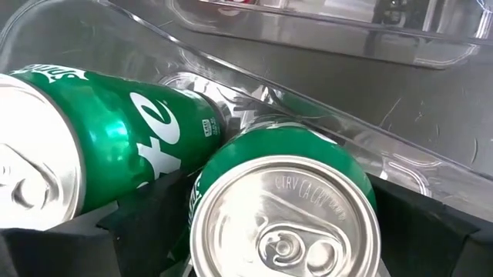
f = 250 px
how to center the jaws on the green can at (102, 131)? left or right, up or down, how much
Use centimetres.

Left: 5.6 cm / up: 3.2 cm

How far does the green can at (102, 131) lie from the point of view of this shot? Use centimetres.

~7.8 cm

